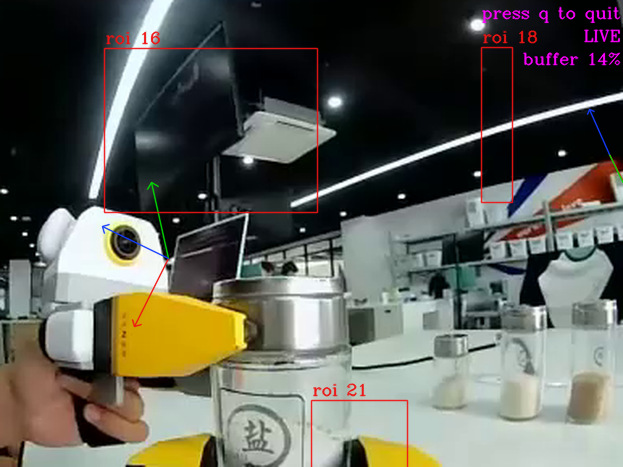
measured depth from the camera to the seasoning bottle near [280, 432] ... 0.08 m
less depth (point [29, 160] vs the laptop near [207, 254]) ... The laptop near [207, 254]
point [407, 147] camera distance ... 4.59 m
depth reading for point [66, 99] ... 2.55 m
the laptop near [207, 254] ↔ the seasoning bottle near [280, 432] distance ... 0.84 m
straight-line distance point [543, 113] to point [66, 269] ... 3.98 m
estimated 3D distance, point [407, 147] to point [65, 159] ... 4.61 m
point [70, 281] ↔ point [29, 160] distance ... 4.79 m
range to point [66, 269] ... 0.15 m
